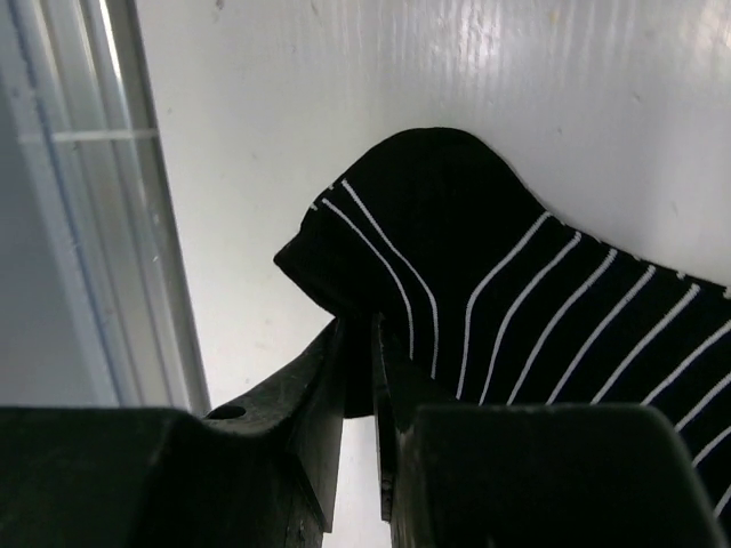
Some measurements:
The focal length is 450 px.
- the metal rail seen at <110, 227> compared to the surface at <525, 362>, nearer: The surface at <525, 362>.
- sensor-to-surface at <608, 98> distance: 117 mm.
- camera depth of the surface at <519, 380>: 145 mm.
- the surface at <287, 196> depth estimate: 177 mm.
